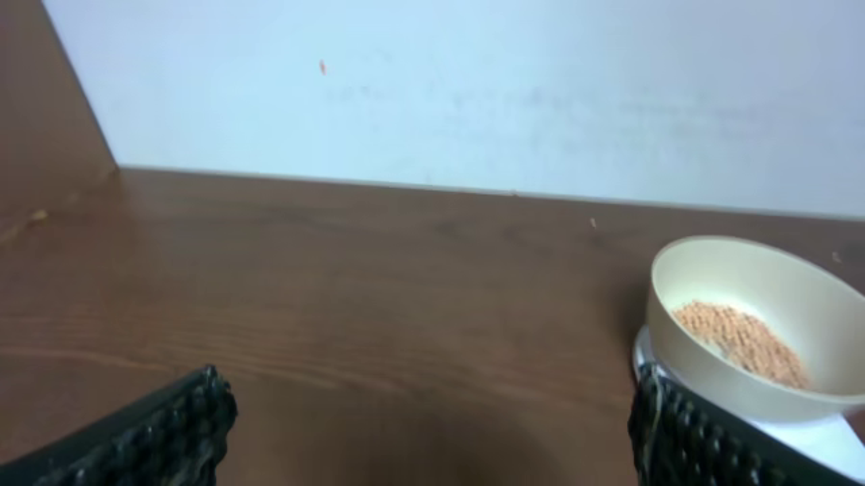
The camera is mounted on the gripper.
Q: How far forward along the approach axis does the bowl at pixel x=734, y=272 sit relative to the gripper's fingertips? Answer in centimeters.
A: In the gripper's forward direction, the gap from the tips to the bowl at pixel x=734, y=272 measures 27.8 cm.
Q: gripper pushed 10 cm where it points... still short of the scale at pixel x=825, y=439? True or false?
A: True.
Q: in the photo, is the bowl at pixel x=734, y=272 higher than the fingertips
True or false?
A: True.
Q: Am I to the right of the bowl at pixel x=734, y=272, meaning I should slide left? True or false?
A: False.
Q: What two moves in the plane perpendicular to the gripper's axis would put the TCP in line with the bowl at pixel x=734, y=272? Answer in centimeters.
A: In gripper coordinates, pointing the fingers straight at the bowl at pixel x=734, y=272 calls for a shift of 27.4 cm right and 12.7 cm down.
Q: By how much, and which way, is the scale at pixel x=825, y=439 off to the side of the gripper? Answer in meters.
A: With respect to the gripper tips, the lateral displacement of the scale at pixel x=825, y=439 is 0.294 m right.
